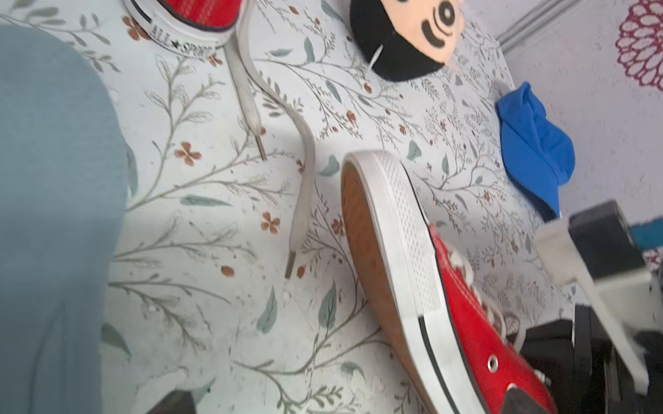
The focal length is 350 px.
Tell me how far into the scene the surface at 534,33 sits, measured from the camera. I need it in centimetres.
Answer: Approx. 77.5 cm.
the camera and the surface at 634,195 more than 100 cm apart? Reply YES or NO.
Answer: NO.
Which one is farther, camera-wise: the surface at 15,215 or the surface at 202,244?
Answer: The surface at 202,244.
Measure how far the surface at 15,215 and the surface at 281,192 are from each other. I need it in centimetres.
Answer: Approx. 12.6 cm.
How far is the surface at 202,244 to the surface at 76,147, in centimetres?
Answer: Approx. 6.9 cm.
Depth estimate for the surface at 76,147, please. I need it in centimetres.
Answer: Approx. 16.7 cm.
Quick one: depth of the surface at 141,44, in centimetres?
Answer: Approx. 20.7 cm.
